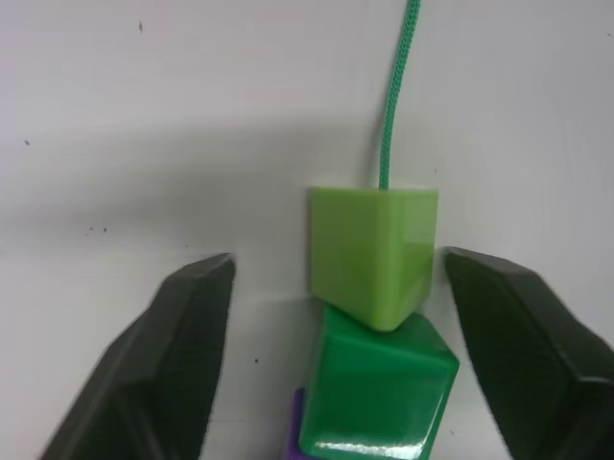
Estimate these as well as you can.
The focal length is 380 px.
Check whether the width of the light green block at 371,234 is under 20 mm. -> nope
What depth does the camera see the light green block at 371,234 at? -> 80 mm
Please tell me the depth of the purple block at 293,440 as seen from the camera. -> 98 mm
